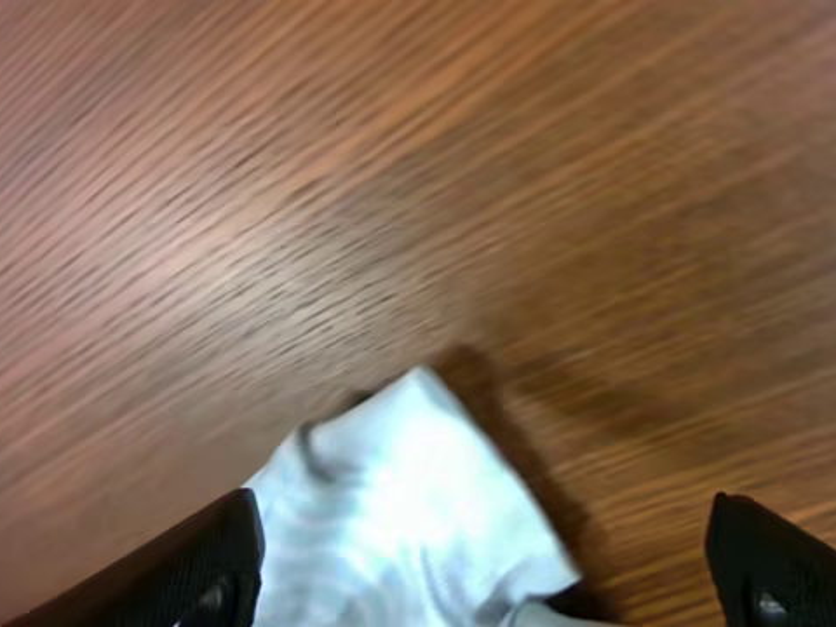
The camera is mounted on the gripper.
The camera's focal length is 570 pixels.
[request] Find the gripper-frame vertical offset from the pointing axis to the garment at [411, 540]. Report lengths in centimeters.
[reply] Down 4.0 centimeters
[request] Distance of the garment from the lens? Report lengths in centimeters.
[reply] About 14.2 centimeters
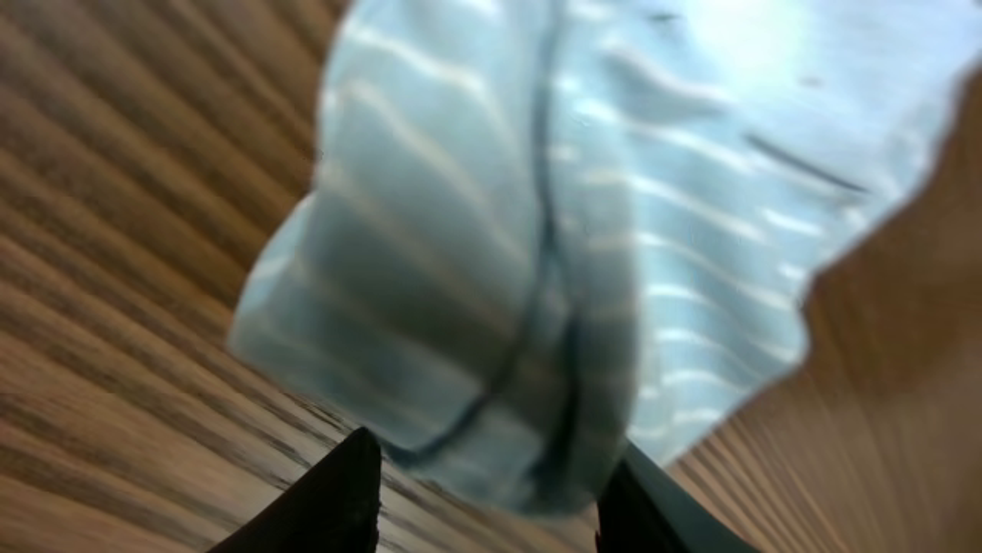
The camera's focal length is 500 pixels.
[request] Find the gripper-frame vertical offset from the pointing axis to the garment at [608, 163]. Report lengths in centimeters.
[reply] Up 5.4 centimeters
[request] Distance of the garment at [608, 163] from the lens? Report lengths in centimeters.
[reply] About 7.8 centimeters
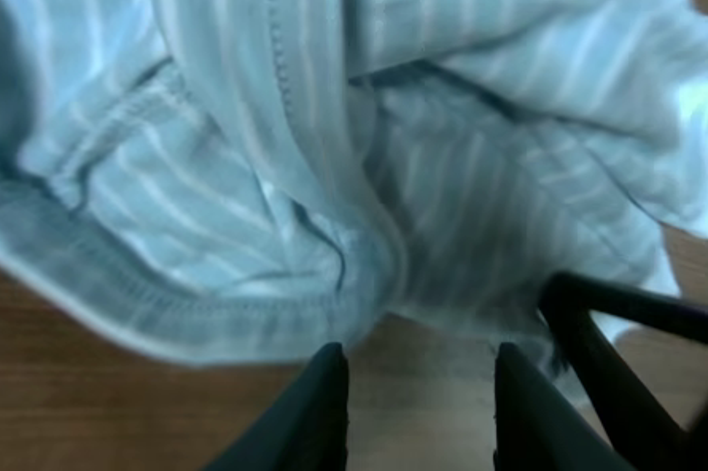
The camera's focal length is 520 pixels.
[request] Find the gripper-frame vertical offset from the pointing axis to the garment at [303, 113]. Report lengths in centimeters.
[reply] Up 3.8 centimeters
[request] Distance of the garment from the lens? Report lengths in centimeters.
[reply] About 10.8 centimeters
